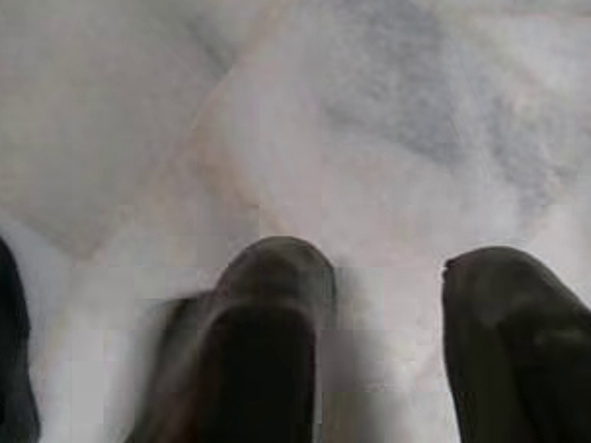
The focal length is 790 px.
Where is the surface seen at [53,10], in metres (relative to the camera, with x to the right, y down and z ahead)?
(-0.192, -0.166, 0.629)

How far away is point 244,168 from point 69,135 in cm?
14.2

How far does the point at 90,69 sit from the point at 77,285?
6.83 inches

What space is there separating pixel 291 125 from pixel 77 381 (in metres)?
0.270

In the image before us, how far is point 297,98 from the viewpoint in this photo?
62.6cm

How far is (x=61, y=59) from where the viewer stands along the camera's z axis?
0.631 m

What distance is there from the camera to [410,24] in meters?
0.620

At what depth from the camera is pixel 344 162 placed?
627 mm

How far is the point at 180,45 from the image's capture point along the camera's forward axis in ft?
2.058

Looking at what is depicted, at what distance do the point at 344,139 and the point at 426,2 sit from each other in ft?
0.411

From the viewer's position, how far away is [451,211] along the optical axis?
24.70 inches

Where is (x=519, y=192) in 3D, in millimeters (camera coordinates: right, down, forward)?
(179, -23, 625)

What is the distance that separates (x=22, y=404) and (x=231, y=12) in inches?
13.72

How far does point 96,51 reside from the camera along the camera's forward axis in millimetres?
630

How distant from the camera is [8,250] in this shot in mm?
638

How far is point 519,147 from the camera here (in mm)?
623

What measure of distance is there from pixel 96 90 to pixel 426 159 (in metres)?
0.268

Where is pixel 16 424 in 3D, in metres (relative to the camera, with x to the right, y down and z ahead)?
(-0.216, 0.158, 0.614)
